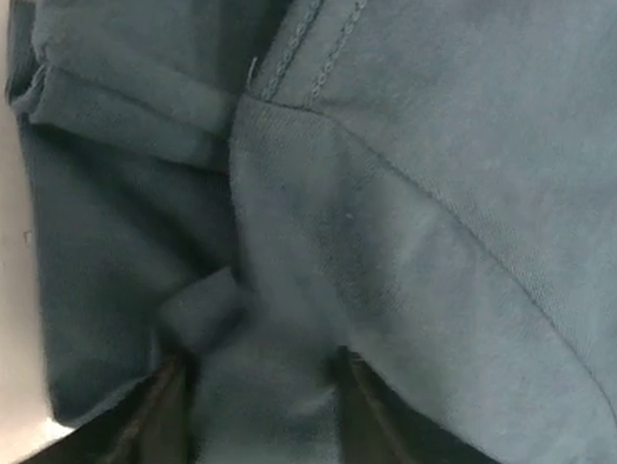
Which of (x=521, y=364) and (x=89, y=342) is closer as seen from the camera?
(x=89, y=342)

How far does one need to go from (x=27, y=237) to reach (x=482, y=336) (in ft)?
0.356

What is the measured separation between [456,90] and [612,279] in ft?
0.233

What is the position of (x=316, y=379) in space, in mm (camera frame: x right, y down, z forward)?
(2, 33, 145)

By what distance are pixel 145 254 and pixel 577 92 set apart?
0.101m

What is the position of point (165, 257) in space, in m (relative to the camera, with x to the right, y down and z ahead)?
(-0.030, 0.006, 0.136)

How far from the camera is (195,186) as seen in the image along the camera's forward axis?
0.137m

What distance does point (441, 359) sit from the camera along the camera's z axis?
16.2 centimetres

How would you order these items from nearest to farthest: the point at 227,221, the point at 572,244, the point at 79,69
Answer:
the point at 79,69
the point at 227,221
the point at 572,244

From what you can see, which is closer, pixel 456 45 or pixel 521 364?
pixel 456 45

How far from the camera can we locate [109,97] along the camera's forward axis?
12.2cm

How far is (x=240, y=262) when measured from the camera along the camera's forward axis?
0.138m

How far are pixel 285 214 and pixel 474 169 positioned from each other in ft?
0.140

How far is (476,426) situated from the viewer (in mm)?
177

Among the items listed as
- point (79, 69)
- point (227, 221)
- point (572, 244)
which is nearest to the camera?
point (79, 69)

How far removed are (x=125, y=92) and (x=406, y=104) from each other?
55 millimetres

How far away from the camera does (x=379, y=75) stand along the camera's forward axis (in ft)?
0.427

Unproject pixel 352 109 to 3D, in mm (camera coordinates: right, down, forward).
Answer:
(8, -24, 131)

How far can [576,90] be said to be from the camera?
15.0 cm

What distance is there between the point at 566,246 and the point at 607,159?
0.022m

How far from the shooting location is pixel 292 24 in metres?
0.121

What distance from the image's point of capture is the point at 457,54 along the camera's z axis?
13.5 centimetres

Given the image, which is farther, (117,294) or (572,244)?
(572,244)
